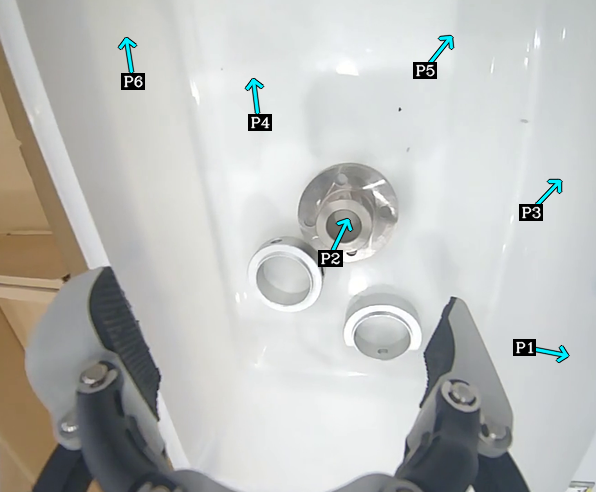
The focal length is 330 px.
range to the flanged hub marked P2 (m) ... 0.178
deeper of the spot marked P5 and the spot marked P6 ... spot marked P6
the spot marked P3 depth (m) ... 0.171
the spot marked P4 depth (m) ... 0.183
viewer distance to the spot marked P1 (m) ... 0.204
